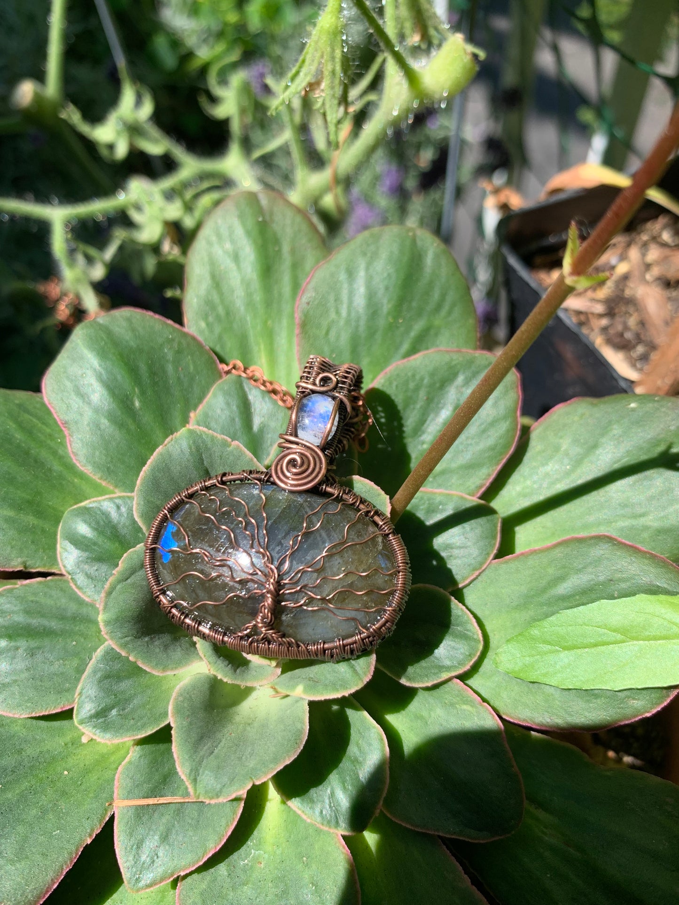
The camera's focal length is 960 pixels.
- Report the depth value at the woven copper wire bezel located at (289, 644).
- ~6.1 inches
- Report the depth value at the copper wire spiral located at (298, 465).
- ~6.3 inches
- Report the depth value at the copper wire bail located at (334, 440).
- ~6.5 inches
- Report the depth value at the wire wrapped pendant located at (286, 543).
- ~6.4 inches
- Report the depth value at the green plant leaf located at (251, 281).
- ~8.1 inches
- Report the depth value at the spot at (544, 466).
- ~7.7 inches
